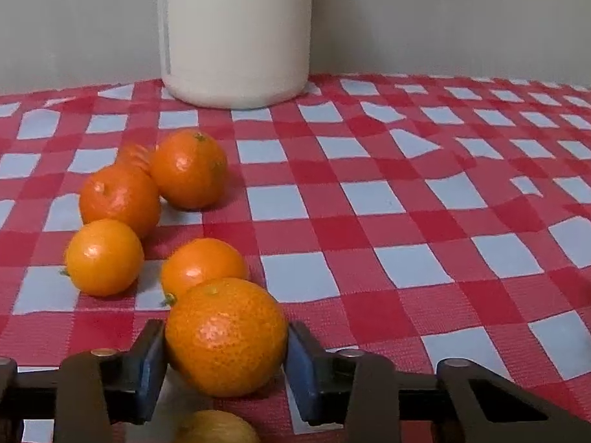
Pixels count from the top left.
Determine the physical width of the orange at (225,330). 3.5 centimeters
